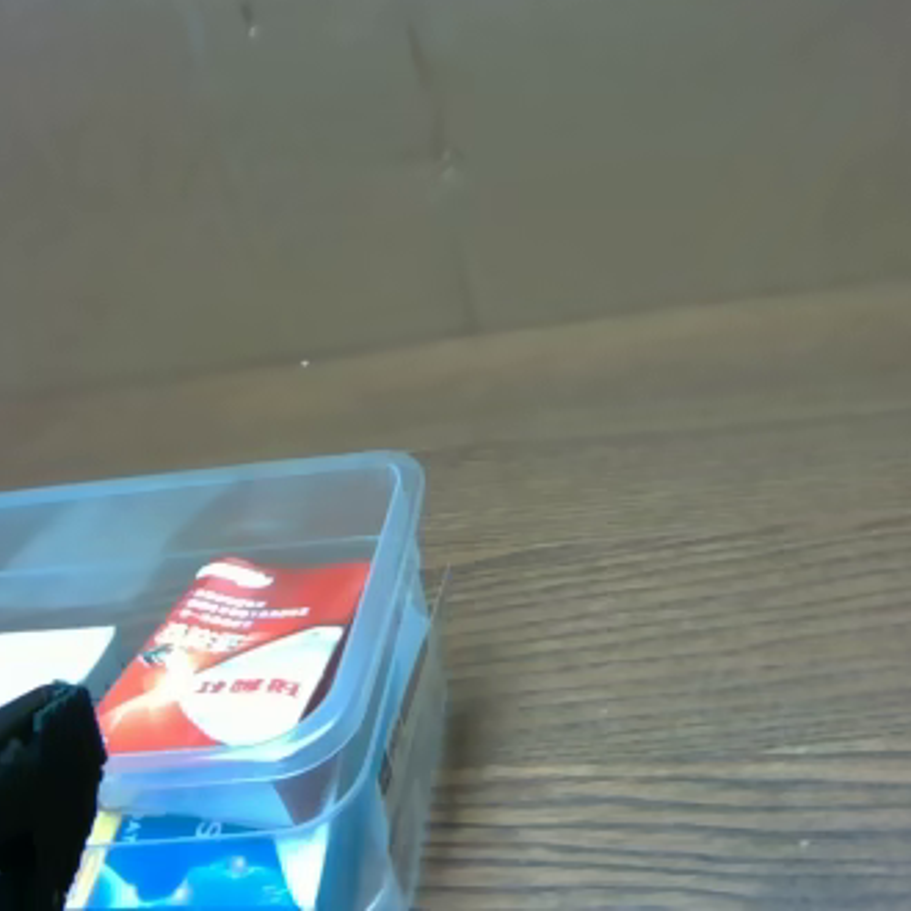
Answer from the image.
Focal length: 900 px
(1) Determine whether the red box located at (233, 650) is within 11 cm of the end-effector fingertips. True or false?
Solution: false
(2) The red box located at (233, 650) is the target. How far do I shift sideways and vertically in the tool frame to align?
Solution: 8.9 cm to the left, 11.7 cm down
